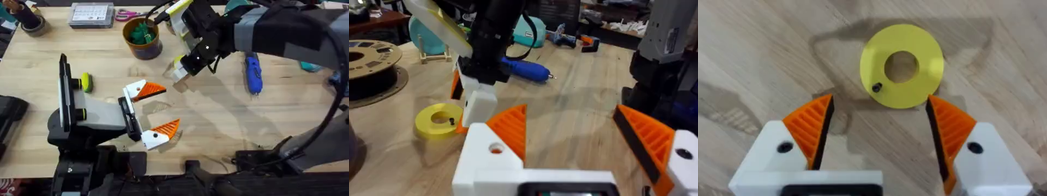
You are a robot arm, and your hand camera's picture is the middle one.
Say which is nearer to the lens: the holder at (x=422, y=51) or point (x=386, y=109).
point (x=386, y=109)
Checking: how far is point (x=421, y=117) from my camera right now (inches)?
14.7 inches
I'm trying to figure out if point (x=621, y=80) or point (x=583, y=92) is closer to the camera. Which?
point (x=583, y=92)
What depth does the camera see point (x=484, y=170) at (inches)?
4.3 inches
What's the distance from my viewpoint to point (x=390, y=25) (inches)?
46.9 inches
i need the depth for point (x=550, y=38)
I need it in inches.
33.5 inches
